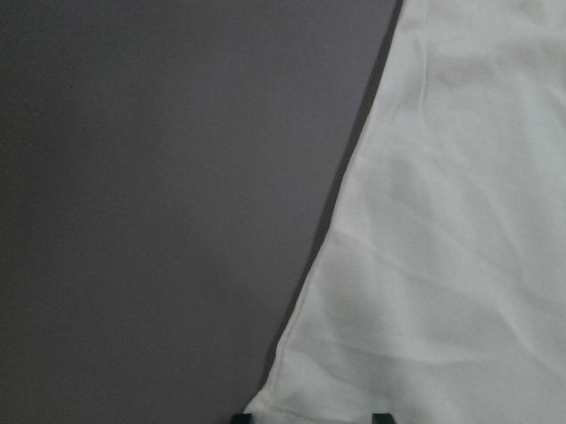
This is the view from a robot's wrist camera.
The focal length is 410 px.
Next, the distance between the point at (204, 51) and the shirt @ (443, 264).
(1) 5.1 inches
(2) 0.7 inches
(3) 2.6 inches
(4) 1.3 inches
1
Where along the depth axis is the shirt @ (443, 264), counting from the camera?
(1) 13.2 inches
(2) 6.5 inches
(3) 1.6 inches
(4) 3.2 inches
2
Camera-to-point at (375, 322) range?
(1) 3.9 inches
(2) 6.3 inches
2
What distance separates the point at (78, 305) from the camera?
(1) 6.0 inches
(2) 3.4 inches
1
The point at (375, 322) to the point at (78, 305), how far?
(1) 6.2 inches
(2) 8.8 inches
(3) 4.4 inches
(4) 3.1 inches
3
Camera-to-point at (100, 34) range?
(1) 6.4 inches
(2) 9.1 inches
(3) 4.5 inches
1
